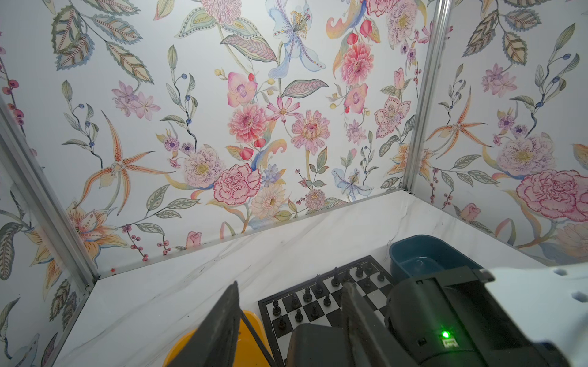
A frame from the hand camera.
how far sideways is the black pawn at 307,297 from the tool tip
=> 0.040 meters right
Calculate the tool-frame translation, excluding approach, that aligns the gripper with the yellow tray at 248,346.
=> 0.080 meters left and 0.363 meters down
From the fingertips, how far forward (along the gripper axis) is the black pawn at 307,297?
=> around 0.237 meters
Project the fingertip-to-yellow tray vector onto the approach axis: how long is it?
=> around 0.160 meters
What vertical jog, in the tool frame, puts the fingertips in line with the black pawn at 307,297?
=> 0.339 meters down
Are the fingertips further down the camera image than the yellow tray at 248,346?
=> no
